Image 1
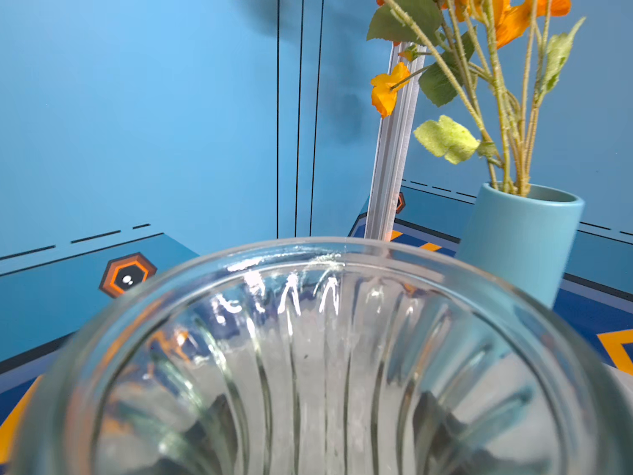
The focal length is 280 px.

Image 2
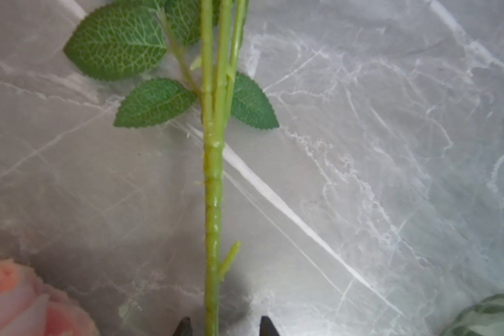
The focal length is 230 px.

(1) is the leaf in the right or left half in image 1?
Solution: Right
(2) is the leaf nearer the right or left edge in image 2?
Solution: Left
